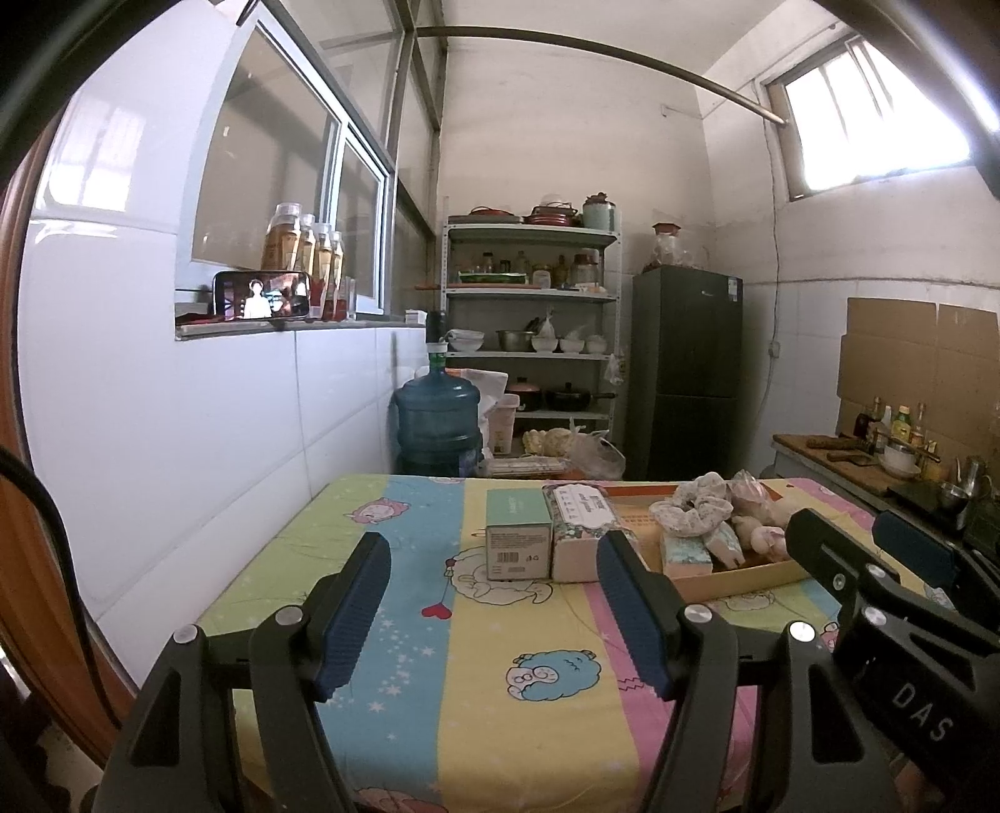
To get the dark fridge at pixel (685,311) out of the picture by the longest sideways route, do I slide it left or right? left
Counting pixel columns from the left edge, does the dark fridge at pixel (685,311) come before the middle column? no
